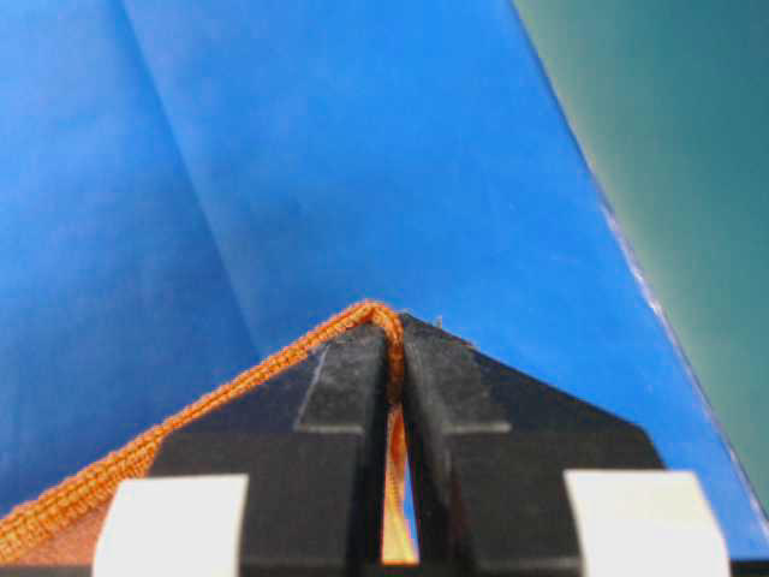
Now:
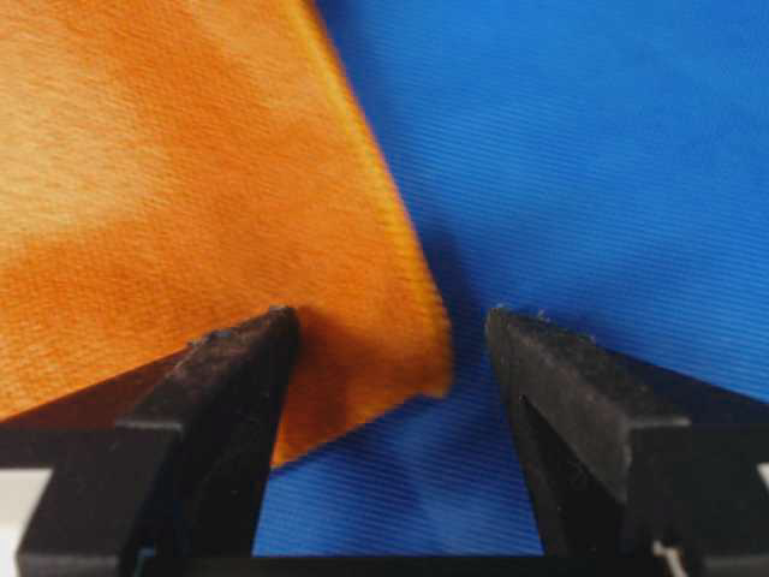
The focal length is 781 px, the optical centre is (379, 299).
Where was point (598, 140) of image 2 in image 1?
hidden
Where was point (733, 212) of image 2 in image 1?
hidden
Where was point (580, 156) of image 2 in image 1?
hidden
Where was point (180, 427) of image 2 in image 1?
on the gripper
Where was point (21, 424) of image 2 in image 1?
on the gripper
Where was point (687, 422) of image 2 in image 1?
on the gripper
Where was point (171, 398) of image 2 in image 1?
on the gripper
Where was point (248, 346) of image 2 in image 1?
on the gripper
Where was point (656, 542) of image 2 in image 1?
on the gripper
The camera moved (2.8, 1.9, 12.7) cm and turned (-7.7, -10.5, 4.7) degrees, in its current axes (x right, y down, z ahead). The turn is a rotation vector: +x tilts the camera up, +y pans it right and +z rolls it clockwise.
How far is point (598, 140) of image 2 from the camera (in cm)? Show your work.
In image 1: hidden, so can't triangulate
Estimated depth ≈ 18.2 cm
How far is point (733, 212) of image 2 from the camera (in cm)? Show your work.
In image 1: hidden, so can't triangulate
Estimated depth ≈ 17.8 cm
